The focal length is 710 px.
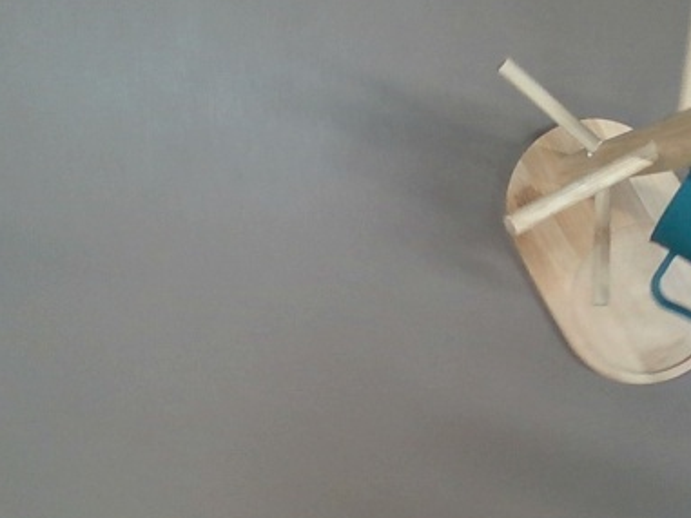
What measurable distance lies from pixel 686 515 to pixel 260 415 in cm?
36.6

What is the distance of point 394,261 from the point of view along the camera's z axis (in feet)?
1.842

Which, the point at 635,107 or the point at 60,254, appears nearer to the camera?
the point at 635,107

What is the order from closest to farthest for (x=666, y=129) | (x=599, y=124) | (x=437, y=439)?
(x=666, y=129), (x=599, y=124), (x=437, y=439)

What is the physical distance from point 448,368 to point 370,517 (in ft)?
0.470

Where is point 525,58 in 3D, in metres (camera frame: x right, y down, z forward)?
(0.138, -0.153, 0.543)

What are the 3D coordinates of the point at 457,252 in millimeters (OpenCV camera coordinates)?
(90, -5, 556)

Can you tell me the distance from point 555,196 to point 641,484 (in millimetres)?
369

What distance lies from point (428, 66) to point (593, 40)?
128 mm

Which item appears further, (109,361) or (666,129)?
(109,361)

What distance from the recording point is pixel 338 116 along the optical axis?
0.560 meters

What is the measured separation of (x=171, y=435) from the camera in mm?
588

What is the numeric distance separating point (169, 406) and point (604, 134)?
410 millimetres

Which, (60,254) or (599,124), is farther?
(60,254)

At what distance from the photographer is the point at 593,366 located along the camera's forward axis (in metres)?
0.541

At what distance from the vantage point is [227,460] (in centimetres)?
58.5

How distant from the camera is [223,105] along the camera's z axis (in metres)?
0.568

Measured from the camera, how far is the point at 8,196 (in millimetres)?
589

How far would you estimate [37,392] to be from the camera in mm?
597

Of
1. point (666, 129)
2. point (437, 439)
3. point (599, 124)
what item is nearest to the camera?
point (666, 129)

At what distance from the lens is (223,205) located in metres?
0.573

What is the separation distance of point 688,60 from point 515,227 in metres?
0.101

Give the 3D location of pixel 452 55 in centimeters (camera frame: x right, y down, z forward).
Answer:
(8.3, -15.6, 54.8)
